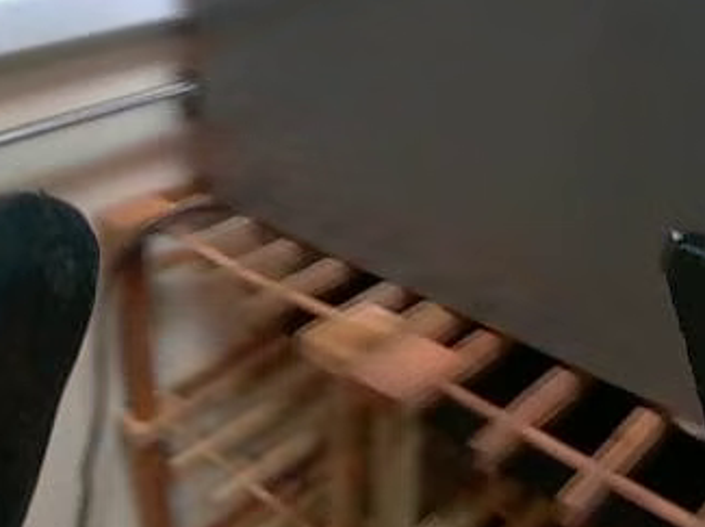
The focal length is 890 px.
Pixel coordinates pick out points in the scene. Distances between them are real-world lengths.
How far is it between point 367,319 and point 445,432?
0.07 metres

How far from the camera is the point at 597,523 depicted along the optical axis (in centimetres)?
41.0

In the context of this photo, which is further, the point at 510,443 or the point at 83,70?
the point at 83,70

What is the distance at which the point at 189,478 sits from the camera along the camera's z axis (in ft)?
2.44

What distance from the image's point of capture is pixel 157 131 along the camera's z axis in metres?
0.62

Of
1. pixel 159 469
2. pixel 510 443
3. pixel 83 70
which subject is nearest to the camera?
pixel 510 443

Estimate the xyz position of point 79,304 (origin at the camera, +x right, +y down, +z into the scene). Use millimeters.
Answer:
(-30, 4, 95)

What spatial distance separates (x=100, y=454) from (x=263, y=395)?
13.8cm

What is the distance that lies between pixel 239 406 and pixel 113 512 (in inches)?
5.50

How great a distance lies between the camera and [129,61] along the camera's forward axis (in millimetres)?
583

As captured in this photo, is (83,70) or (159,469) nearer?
(83,70)

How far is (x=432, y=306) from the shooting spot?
0.52 m

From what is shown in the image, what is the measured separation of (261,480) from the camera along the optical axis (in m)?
0.67

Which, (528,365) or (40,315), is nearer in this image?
(40,315)

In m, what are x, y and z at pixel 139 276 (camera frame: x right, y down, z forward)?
(-0.154, 0.009, 0.631)

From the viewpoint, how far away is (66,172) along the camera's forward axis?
58.4 cm

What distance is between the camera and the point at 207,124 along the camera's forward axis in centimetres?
64.3

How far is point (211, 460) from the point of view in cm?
70.3

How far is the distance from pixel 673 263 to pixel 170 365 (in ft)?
2.08

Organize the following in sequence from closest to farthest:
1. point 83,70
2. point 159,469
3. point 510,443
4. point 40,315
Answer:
point 40,315
point 510,443
point 83,70
point 159,469

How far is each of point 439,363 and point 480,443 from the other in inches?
2.10

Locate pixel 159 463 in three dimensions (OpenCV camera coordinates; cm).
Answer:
(-15.8, 16.1, 72.4)

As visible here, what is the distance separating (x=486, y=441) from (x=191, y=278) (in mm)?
311
